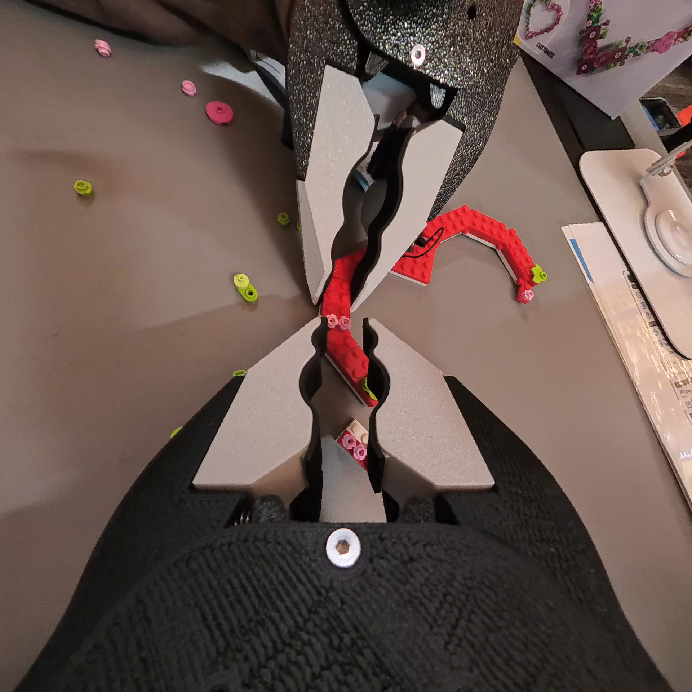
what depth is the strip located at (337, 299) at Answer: Depth: 16.4 cm.
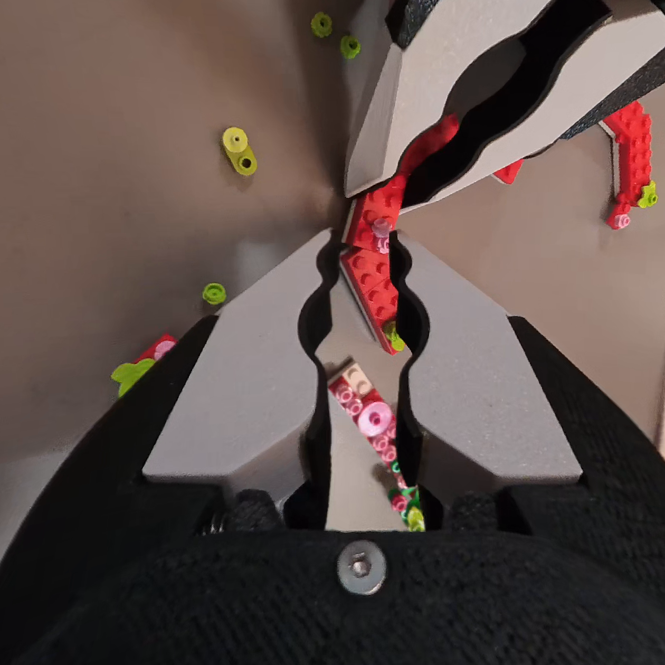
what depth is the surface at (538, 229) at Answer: Depth: 20.2 cm.
